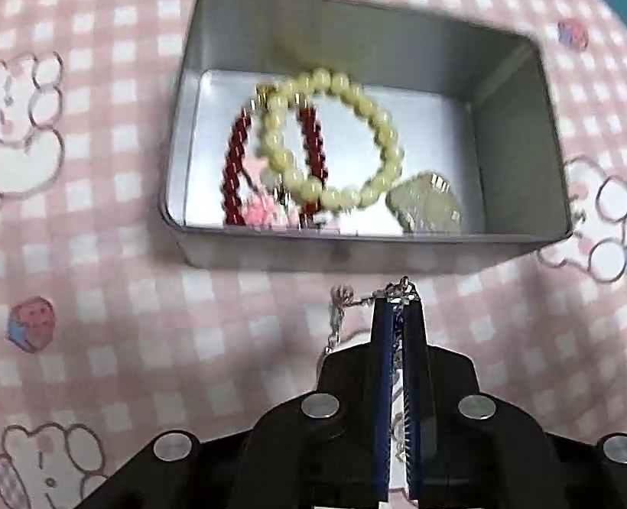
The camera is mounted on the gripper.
the depth at the spot at pixel 144,377? Report lengths in cm. Answer: Around 18.5 cm.
Now find how far the spot at pixel 258,317 is from the spot at pixel 144,377. Report lengths in cm. Answer: Looks like 5.6 cm.
camera to the spot at pixel 313,112 distance pls
Report lengths in cm. Answer: About 21.4 cm.
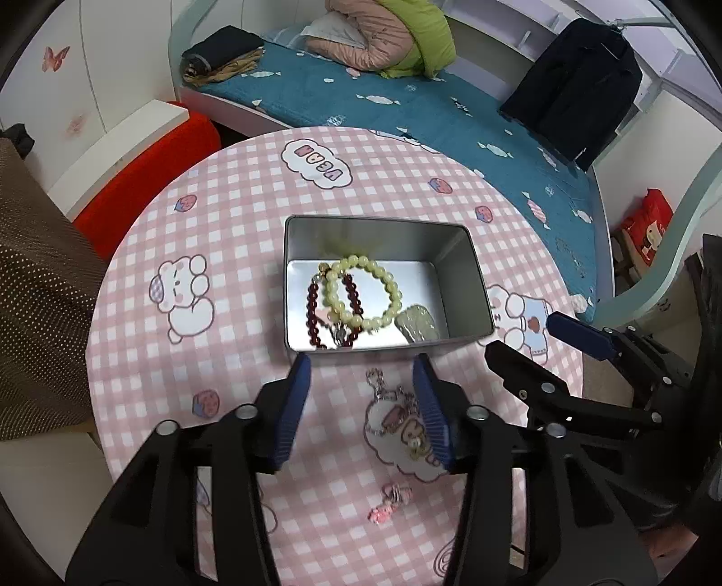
the depth at the spot at pixel 582,383? Report lengths in cm. Answer: Around 26.2 cm.
Now find how far the spot at pixel 302,519 is from the spot at pixel 289,476. Report lengths in cm. Answer: Looks like 4.1 cm.
camera to the spot at pixel 179,234 distance pls
Report lengths in cm. Answer: About 22.8 cm.
